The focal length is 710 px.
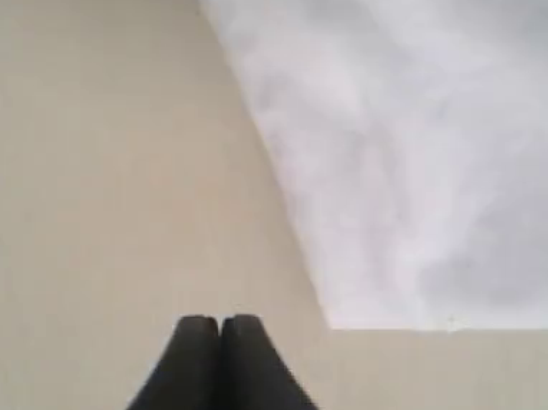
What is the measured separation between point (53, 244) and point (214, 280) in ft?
0.130

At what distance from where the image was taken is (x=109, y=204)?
16.6 cm

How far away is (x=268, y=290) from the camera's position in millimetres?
176

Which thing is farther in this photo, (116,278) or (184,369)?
(116,278)

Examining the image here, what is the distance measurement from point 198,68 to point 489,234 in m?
0.084

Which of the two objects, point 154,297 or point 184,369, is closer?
point 184,369

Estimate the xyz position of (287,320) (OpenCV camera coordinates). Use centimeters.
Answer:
(0.3, 2.9, 17.8)

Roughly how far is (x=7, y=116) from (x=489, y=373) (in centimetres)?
13.5

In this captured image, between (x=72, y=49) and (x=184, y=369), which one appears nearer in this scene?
(x=184, y=369)

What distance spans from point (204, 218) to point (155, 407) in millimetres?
87

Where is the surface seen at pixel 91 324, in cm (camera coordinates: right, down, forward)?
(-4.4, 2.9, 17.0)

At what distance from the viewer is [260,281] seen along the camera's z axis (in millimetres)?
175

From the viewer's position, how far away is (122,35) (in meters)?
0.160

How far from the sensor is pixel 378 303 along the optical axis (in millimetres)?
181

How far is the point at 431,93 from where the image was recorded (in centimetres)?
17.5

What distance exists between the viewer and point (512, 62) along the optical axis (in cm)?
17.8

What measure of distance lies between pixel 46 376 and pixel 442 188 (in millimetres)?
107

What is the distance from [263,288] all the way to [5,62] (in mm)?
82

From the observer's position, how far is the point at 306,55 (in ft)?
0.551

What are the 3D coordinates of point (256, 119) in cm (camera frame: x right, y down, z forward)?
(-0.4, -2.1, 16.9)

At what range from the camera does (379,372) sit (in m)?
0.184
